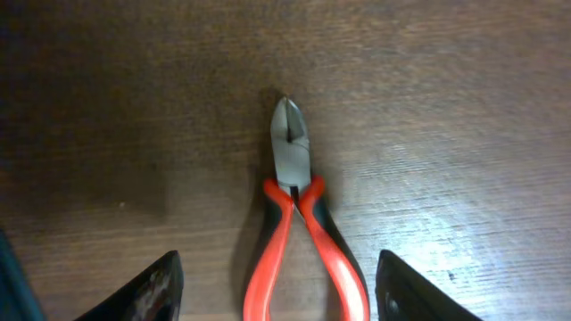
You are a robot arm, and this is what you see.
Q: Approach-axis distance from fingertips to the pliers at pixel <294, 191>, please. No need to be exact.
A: approx. 2 cm
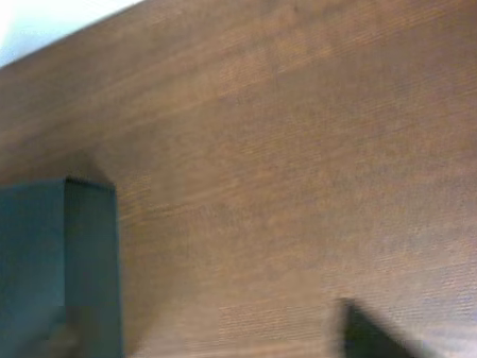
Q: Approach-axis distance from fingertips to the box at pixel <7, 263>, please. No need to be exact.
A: approx. 17 cm
